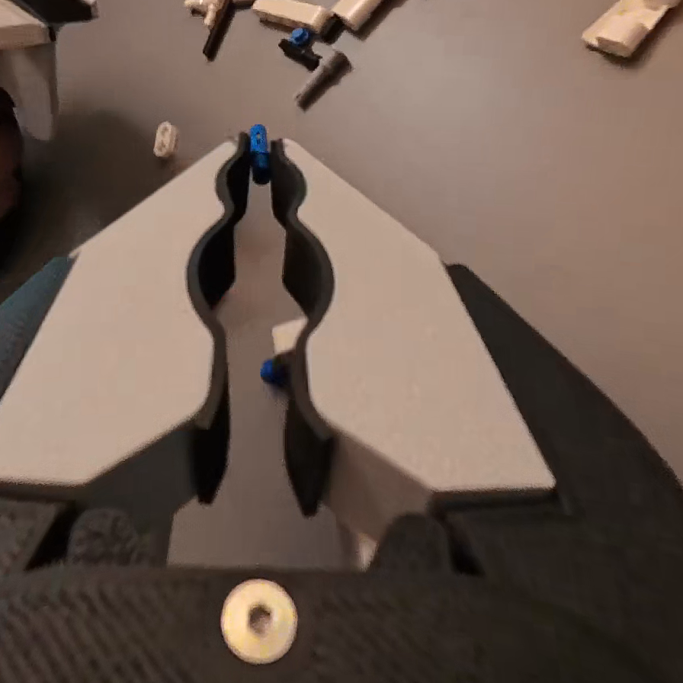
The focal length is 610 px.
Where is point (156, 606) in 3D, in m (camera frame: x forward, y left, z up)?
(0.056, 0.016, -0.021)

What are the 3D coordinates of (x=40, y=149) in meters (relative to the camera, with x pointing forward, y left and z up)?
(0.278, 0.151, 0.094)

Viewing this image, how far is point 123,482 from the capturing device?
0.068 m

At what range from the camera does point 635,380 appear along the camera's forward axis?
0.513ft

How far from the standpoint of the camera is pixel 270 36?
0.749ft

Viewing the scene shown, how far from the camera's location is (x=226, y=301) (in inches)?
8.25

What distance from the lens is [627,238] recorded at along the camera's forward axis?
6.37 inches

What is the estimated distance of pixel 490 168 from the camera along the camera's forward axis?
18.0cm

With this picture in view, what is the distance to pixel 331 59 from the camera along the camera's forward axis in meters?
0.204

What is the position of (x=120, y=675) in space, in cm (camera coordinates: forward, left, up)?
(5.2, 1.7, -2.5)

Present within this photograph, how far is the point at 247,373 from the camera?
201 millimetres

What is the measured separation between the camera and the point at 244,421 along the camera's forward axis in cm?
19.7
